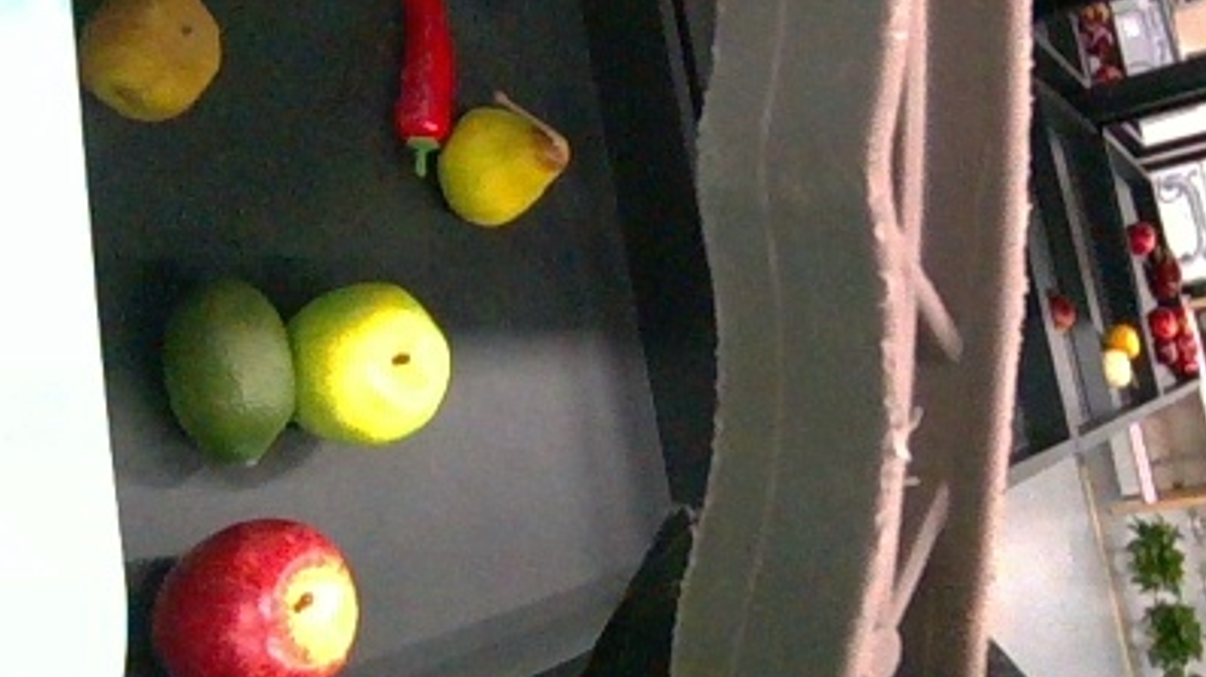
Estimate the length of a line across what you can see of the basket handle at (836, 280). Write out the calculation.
True size ~ 1.8 cm
Edges: (712, 279), (1025, 284)
Apparent size = sqrt((1025 - 712)**2 + (284 - 279)**2) = 313 px
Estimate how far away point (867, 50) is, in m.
0.063
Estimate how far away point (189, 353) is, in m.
0.511
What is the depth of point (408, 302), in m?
0.593
